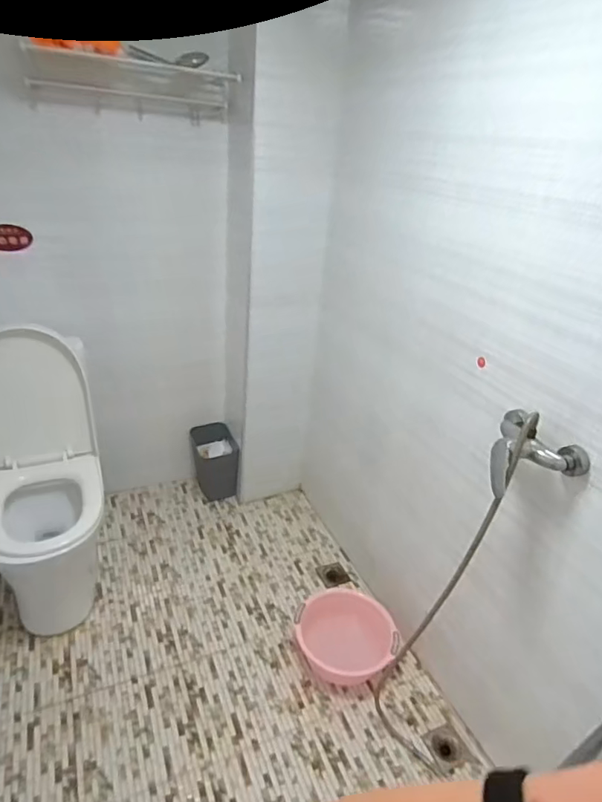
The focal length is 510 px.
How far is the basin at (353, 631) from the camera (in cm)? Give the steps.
Edges: (295, 636), (399, 636)
True span ≈ 30.3 cm
Span in pixels = 399 - 295 = 104 px
Distance = focal length · true span / span in pixels = 510 · 30.3 / 104 = 148.6 cm
